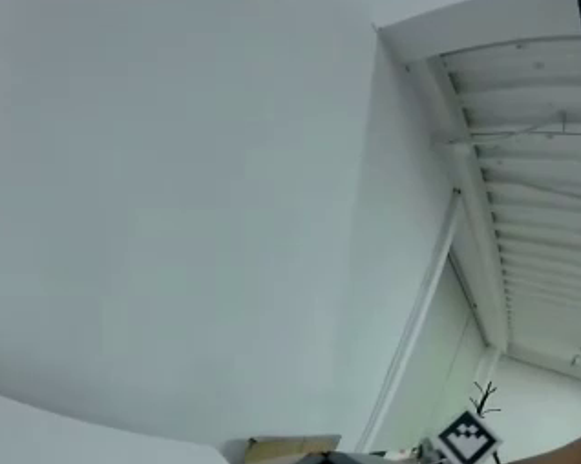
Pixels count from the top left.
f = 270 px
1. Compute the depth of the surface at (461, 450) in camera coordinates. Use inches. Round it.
8 inches.
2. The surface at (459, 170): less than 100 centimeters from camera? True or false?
False.
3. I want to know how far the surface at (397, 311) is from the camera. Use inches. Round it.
52 inches.
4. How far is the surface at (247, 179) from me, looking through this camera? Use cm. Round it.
79 centimeters.
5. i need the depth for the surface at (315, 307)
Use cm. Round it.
95 centimeters.
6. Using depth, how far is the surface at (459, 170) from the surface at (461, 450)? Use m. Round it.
1.76 meters.
